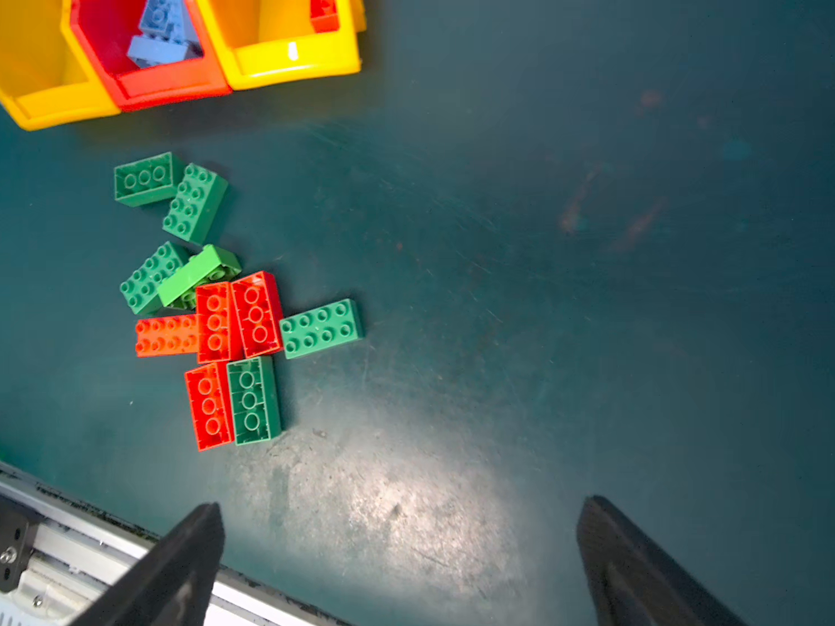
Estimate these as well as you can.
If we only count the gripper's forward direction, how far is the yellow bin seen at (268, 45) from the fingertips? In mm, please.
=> Estimated 313 mm.
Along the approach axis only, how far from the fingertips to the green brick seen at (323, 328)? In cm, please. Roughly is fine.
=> Approximately 21 cm.
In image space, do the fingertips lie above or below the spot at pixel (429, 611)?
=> In the image, the fingertips are above the spot at pixel (429, 611).
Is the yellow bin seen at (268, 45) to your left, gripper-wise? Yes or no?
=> yes
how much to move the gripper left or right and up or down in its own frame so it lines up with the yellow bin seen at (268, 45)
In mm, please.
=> The sideways and vertical offset from the gripper's axis to the yellow bin seen at (268, 45) is 93 mm to the left and 131 mm up.
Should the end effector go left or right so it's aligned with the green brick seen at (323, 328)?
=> The answer is left.
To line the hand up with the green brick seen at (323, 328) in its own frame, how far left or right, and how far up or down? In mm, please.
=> Move the gripper 47 mm to the left and 62 mm down.
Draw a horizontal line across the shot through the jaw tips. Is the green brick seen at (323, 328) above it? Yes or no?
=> Yes.
